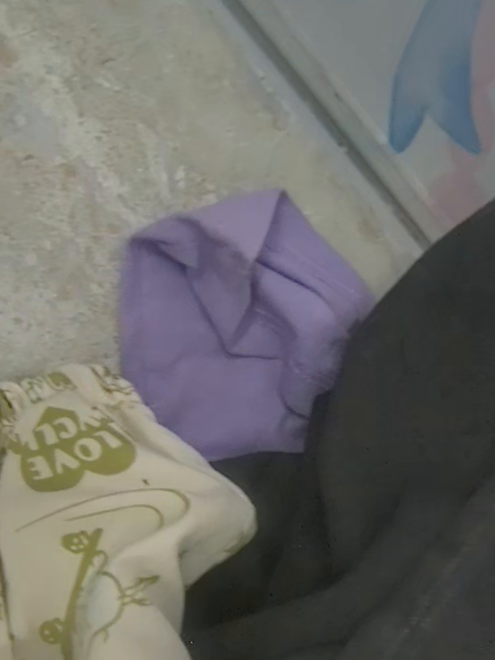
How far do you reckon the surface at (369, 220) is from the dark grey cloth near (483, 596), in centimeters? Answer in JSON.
{"answer_cm": 18.9}
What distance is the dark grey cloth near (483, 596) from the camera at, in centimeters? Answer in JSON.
{"answer_cm": 19.4}
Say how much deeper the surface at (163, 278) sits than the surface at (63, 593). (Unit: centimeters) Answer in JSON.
{"answer_cm": 8.2}
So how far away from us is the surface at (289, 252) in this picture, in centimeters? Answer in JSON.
{"answer_cm": 30.4}
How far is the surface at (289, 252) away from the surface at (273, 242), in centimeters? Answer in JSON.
{"answer_cm": 0.9}
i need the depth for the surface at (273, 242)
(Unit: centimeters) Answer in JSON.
{"answer_cm": 29.9}
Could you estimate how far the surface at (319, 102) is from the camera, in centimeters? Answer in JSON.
{"answer_cm": 38.1}
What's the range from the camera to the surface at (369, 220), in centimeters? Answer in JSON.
{"answer_cm": 33.7}
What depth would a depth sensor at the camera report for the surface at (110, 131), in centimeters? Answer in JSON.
{"answer_cm": 28.0}
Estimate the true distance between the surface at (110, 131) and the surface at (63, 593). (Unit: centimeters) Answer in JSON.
{"answer_cm": 17.0}
